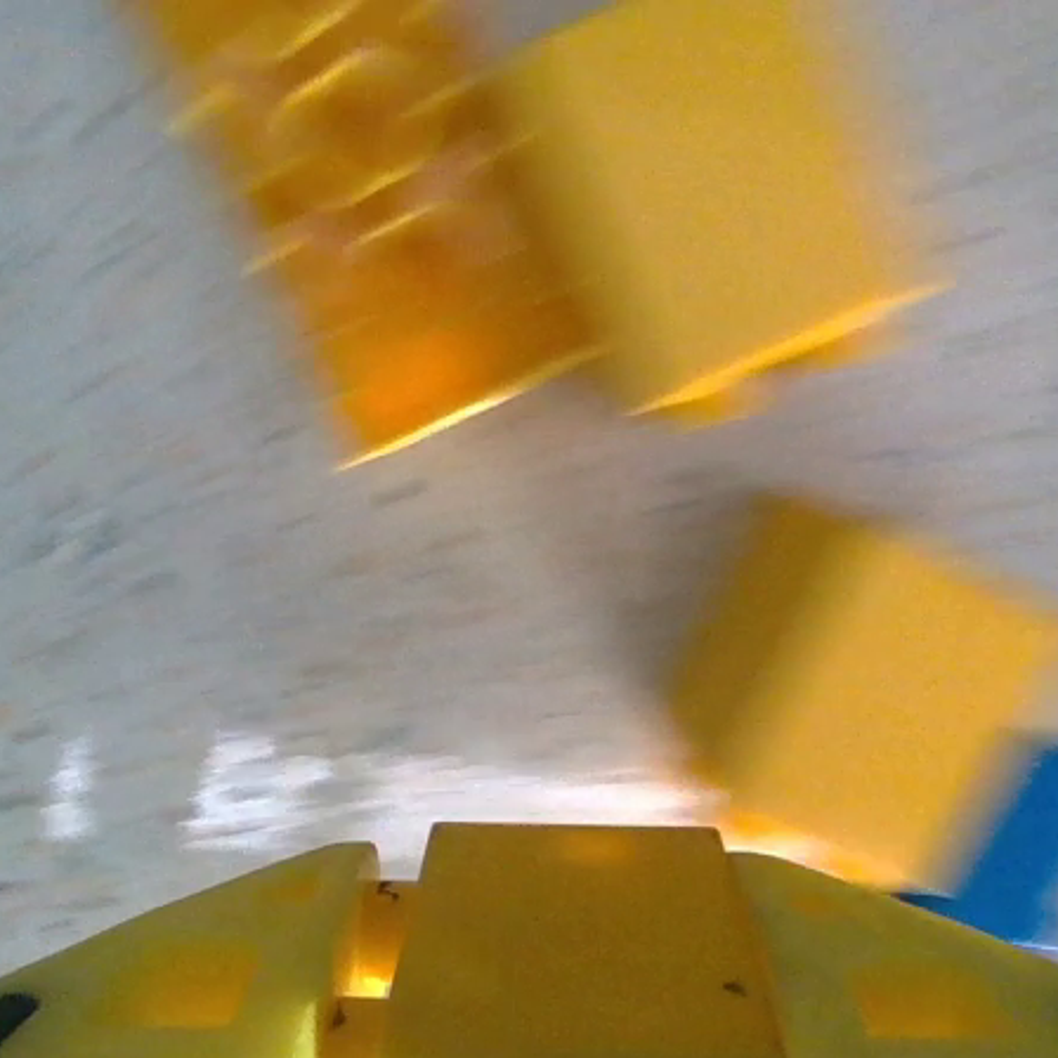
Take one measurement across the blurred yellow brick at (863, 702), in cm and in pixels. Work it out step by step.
Real size ≈ 4.4 cm
Endpoints: (697, 619), (999, 770)
Size in the image = √((999 - 697)² + (770 - 619)²) = 338 px
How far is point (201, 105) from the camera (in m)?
0.093
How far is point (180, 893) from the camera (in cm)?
13.2
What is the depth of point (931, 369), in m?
0.131
